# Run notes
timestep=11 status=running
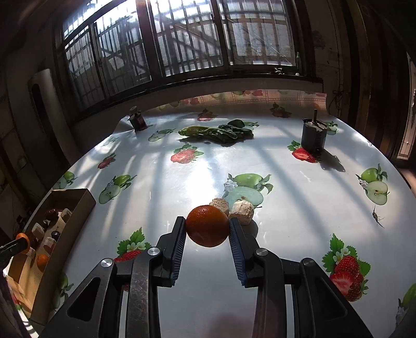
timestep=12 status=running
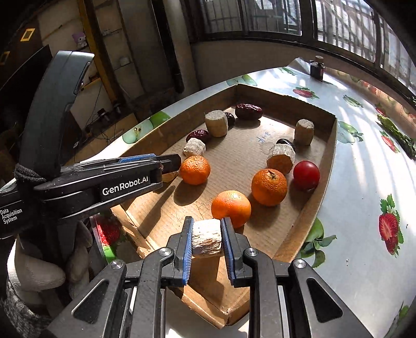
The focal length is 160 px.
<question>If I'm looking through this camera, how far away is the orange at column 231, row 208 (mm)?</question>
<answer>The camera is 123 mm from the orange at column 231, row 208.</answer>
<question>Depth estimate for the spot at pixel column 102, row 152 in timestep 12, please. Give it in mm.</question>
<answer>Looks like 226 mm.</answer>
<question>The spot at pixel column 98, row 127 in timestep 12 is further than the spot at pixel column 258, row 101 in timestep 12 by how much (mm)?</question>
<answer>Approximately 1058 mm.</answer>
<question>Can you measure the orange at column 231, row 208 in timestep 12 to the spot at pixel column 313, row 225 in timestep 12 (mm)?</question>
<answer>Just about 90 mm.</answer>
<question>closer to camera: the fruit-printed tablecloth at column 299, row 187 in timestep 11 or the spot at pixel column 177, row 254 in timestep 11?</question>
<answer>The spot at pixel column 177, row 254 in timestep 11 sits closer.</answer>
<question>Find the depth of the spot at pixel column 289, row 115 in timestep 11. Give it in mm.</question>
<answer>454 mm.</answer>
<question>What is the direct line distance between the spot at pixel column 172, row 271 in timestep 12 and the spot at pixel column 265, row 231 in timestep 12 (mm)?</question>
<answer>Approximately 96 mm.</answer>
